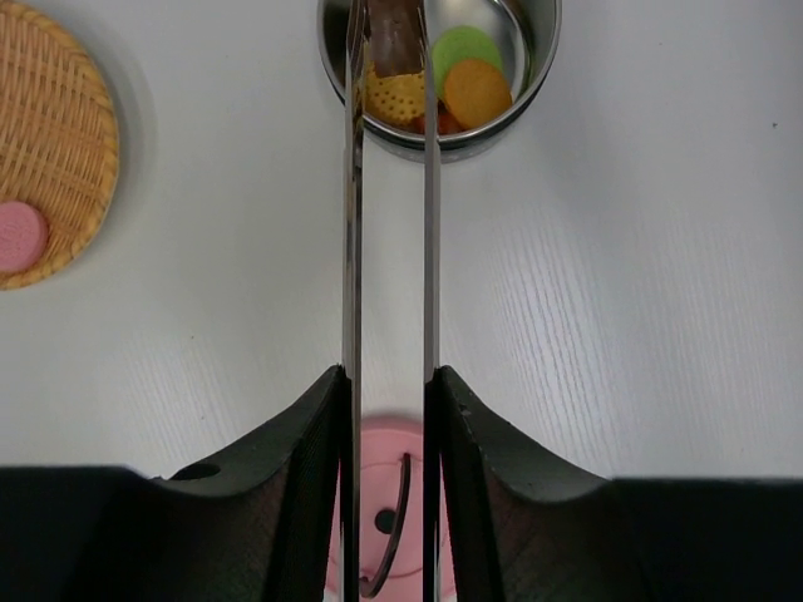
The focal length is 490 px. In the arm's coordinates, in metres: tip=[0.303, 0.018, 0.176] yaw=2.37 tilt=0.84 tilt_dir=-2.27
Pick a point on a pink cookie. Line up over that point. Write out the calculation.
Pink cookie: pixel (23, 226)
Where the gripper would land: (415, 329)
Offset right in the image ≈ -0.242 m
Offset up in the image ≈ 0.063 m
Image right, in the arm's axes = (cos(yaw), sin(yaw)) = (cos(2.37), sin(2.37)) = (-0.717, 0.697)
Image up, in the arm's axes = (-sin(yaw), cos(yaw)) = (-0.697, -0.717)
Move = offset right × image right + offset up × image up = -0.242 × (-0.717, 0.697) + 0.063 × (-0.697, -0.717) = (0.130, -0.214) m
New position = tip + move = (0.303, 0.018) + (0.130, -0.214) = (0.433, -0.196) m
Distance to move = √(0.130² + (-0.214)²) = 0.250 m
Lined up to begin with (within 0.02 m)? 0.250 ≥ 0.02, so no
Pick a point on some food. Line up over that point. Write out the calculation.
Food: pixel (478, 97)
Where the gripper would land: (415, 329)
Offset right in the image ≈ 0.035 m
Offset up in the image ≈ 0.128 m
Image right, in the arm's axes = (cos(yaw), sin(yaw)) = (cos(2.37), sin(2.37)) = (-0.717, 0.697)
Image up, in the arm's axes = (-sin(yaw), cos(yaw)) = (-0.697, -0.717)
Move = offset right × image right + offset up × image up = 0.035 × (-0.717, 0.697) + 0.128 × (-0.697, -0.717) = (-0.114, -0.067) m
New position = tip + move = (0.303, 0.018) + (-0.114, -0.067) = (0.189, -0.049) m
Distance to move = √((-0.114)² + (-0.067)²) = 0.132 m
Lined up to begin with (within 0.02 m)? 0.132 ≥ 0.02, so no
